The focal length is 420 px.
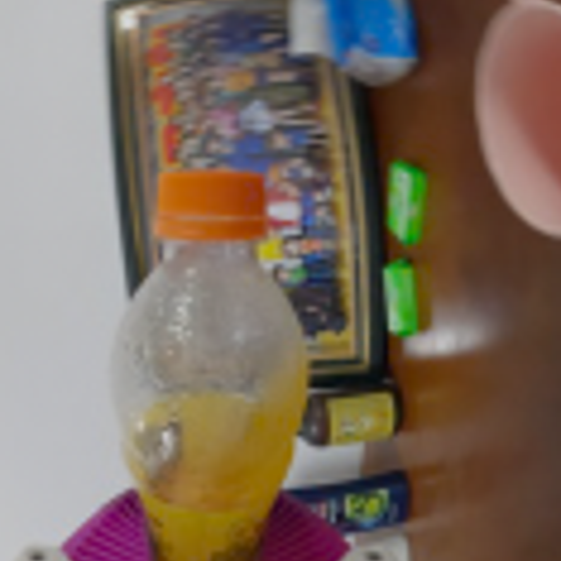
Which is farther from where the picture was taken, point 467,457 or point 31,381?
point 31,381

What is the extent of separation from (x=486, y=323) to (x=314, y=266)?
10.80 inches

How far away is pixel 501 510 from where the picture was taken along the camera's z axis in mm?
285

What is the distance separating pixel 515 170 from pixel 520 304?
0.154 m

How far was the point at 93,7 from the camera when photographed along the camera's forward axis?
0.553 m

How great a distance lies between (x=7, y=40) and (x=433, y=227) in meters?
0.743

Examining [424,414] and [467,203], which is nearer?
[467,203]

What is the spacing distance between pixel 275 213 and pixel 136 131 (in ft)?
0.750

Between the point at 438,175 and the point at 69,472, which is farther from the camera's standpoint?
the point at 69,472

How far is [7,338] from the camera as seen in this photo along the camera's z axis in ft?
1.950

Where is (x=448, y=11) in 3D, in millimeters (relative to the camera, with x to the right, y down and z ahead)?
(161, -240, 289)

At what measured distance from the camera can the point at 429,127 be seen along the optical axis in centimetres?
38.7

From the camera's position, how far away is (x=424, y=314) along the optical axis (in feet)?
1.498

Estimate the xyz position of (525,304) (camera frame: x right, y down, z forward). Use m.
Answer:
(0.187, 0.012, 0.276)

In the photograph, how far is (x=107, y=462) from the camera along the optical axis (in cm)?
63.7

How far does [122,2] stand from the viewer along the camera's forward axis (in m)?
0.505

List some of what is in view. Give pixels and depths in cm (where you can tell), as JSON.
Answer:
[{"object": "pink cup", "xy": [558, 107]}, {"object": "colourful printed box", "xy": [285, 88], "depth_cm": 53.4}, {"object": "orange cap", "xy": [208, 208]}, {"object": "clear plastic bottle", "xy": [213, 405]}]

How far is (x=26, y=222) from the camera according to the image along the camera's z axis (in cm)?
58.2
